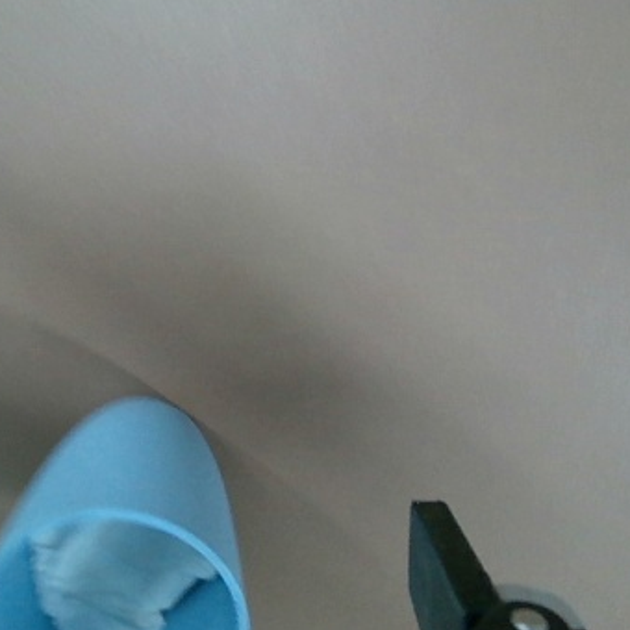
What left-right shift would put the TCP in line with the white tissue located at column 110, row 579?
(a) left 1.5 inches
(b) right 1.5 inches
(a) left 1.5 inches
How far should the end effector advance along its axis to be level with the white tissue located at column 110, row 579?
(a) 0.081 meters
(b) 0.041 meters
(a) 0.081 meters
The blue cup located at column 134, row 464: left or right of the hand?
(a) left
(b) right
(a) left
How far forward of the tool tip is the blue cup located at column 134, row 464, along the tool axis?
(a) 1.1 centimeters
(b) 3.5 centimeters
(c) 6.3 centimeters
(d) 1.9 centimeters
(c) 6.3 centimeters
